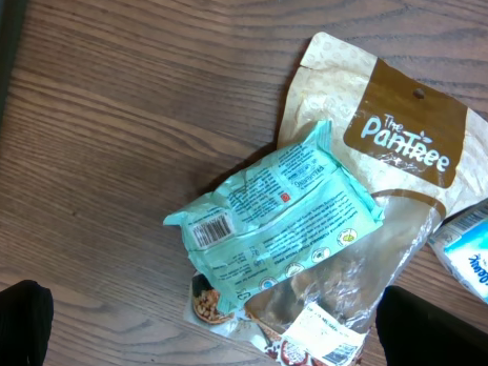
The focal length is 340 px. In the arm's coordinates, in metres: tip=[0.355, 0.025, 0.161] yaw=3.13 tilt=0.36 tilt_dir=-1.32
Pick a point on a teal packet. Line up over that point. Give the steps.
Teal packet: pixel (289, 210)
Spot straight below the gripper: (228, 209)
Error right in the picture ≈ 0.039 m
Error up in the picture ≈ 0.001 m
Picture right, in the arm's axes = (cos(yaw), sin(yaw)) = (cos(3.13), sin(3.13)) = (-1.000, 0.012)
Picture up, in the arm's axes = (-sin(yaw), cos(yaw)) = (-0.012, -1.000)
Move = error right * picture right + error up * picture up = 0.039 * (-1.000, 0.012) + 0.001 * (-0.012, -1.000) = (-0.039, -0.001) m
Target = tip + move = (0.355, 0.025) + (-0.039, -0.001) = (0.316, 0.024) m
Length of the move = sqrt((-0.039)^2 + (-0.001)^2) = 0.039 m
Lined up before the move (within 0.02 m)? 0.039 >= 0.02, so no
